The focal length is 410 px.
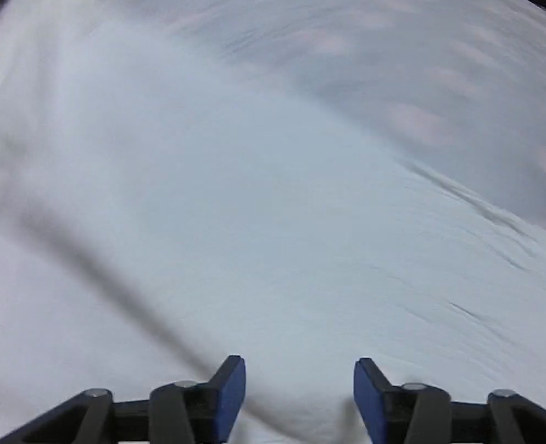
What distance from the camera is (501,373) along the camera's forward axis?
0.220 metres

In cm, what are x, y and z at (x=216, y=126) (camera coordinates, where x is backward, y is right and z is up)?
(-33.9, -4.7, 8.1)

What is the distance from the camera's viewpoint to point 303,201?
0.295 m

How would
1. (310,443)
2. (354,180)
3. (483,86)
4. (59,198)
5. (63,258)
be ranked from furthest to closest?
(483,86), (354,180), (59,198), (63,258), (310,443)

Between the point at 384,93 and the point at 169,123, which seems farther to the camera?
the point at 384,93

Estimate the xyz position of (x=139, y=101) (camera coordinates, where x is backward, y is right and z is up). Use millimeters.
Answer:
(-354, -121, 111)

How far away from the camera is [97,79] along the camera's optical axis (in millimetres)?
375

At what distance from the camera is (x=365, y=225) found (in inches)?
11.35

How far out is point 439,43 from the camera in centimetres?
54.6

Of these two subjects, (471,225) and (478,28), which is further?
(478,28)

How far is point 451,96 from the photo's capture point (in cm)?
43.8

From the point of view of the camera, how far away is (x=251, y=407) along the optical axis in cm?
19.7

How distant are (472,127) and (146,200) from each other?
0.333 metres

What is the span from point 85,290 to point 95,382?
0.059 metres

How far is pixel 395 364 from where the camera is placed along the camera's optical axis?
221 mm

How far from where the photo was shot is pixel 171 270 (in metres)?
0.245

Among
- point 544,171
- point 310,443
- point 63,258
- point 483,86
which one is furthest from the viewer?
point 483,86

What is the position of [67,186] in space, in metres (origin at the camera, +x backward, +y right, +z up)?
(-0.282, -0.153, 0.030)

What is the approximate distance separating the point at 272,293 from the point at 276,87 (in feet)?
0.740

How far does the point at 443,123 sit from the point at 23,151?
1.303ft

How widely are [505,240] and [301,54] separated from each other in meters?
0.294

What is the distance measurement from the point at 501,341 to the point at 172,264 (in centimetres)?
22.0

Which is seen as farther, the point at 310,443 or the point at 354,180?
the point at 354,180
